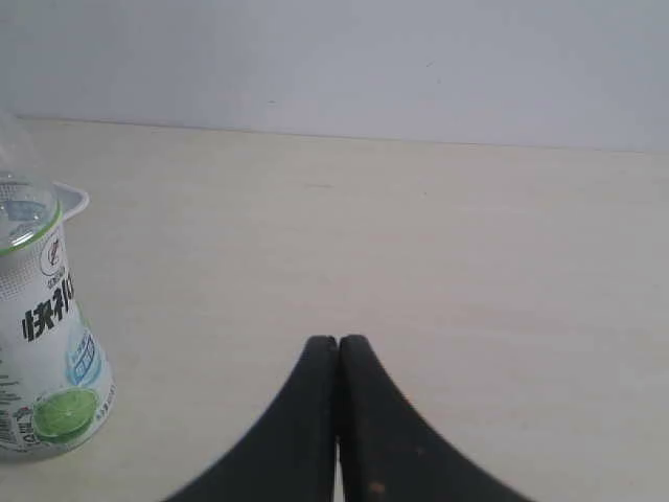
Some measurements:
What's the camera's distance to the spot at pixel (618, 316)? 16.2 inches.
What's the camera's distance to the spot at pixel (349, 67)? 24.4 inches.
What's the camera's distance to the spot at pixel (471, 352)? 14.7 inches.
What's the camera's distance to the spot at pixel (209, 278)? 16.8 inches.
What's the camera's distance to the spot at pixel (421, 459)? 2.7 inches.
What's the camera's distance to the spot at pixel (581, 463)? 12.0 inches.
